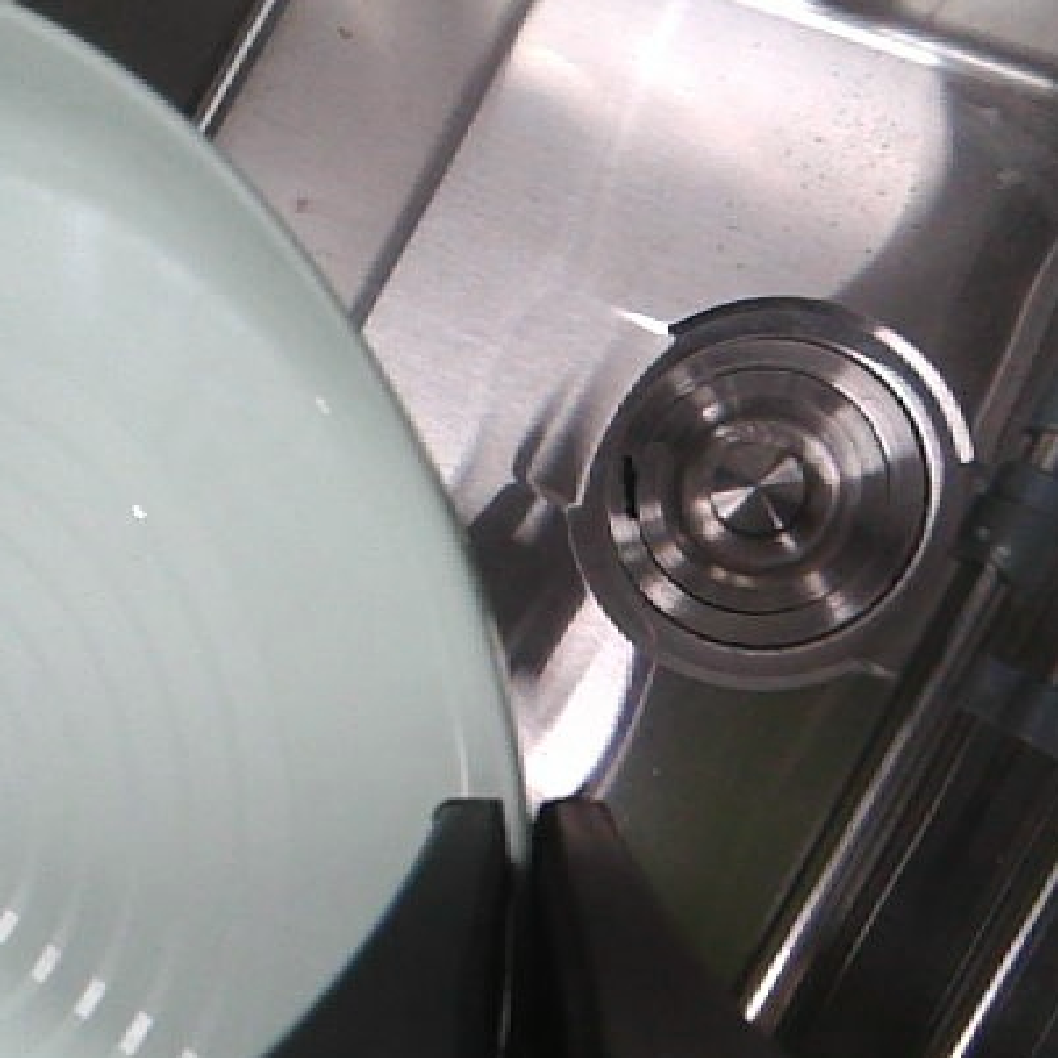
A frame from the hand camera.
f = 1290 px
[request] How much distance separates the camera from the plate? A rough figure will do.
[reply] Close to 152 mm.
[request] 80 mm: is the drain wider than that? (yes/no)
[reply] Yes.
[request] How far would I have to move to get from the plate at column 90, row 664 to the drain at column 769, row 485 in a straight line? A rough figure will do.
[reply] ~322 mm
